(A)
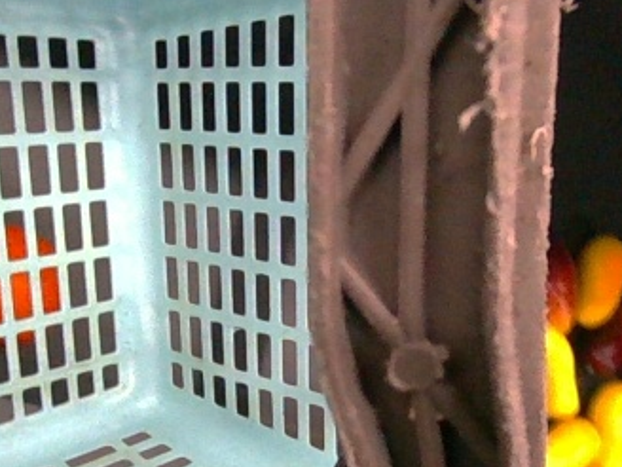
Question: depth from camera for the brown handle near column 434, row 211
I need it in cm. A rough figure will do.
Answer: Maybe 7 centimetres.

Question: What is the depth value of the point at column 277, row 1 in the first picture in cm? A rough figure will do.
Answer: Roughly 29 centimetres.

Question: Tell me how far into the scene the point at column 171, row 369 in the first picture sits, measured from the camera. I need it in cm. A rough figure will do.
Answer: 38 centimetres, roughly.

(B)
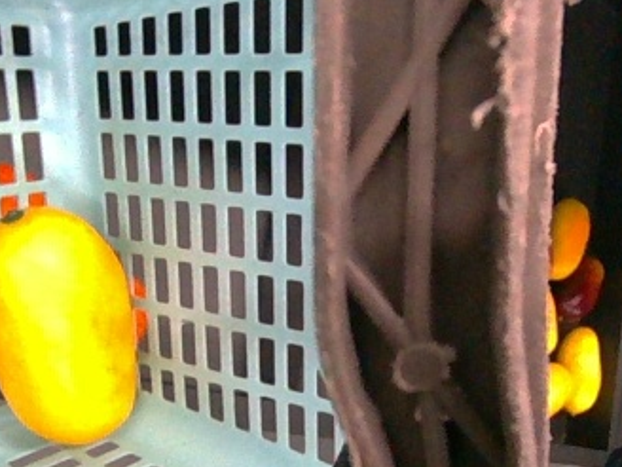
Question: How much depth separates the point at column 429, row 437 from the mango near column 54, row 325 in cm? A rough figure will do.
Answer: I'd say 23 centimetres.

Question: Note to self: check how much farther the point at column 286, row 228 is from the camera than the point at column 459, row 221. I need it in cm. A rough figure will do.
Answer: 22 centimetres.

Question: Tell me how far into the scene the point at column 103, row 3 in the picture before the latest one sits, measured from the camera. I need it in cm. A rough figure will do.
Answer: I'd estimate 33 centimetres.

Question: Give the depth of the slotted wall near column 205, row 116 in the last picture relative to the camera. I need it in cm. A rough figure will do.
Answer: I'd say 31 centimetres.

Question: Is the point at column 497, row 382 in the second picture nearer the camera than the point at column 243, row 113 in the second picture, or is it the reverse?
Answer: Going with the point at column 497, row 382 in the second picture.

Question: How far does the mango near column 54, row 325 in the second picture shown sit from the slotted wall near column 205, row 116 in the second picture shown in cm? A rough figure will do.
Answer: Around 10 centimetres.

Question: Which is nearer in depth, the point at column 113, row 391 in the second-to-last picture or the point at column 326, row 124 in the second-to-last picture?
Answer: That would be the point at column 326, row 124 in the second-to-last picture.

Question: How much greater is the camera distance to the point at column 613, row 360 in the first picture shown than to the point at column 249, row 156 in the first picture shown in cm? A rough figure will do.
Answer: Approximately 70 centimetres.

